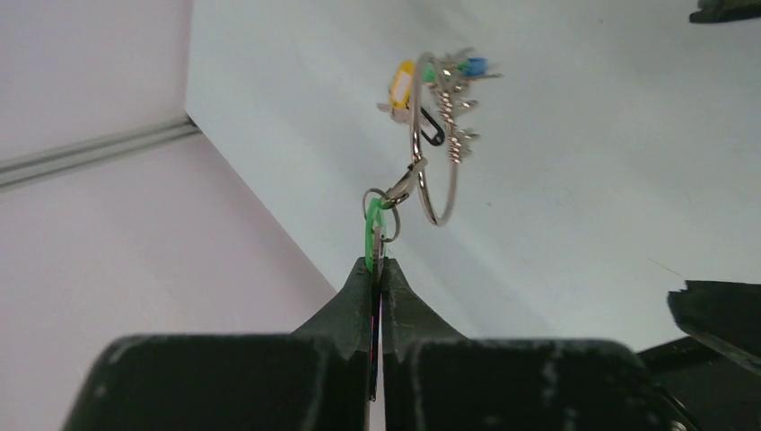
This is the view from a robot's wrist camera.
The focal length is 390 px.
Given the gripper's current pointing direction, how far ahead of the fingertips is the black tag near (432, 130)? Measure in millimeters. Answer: 241
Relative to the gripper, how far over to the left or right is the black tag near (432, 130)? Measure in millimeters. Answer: right by 52
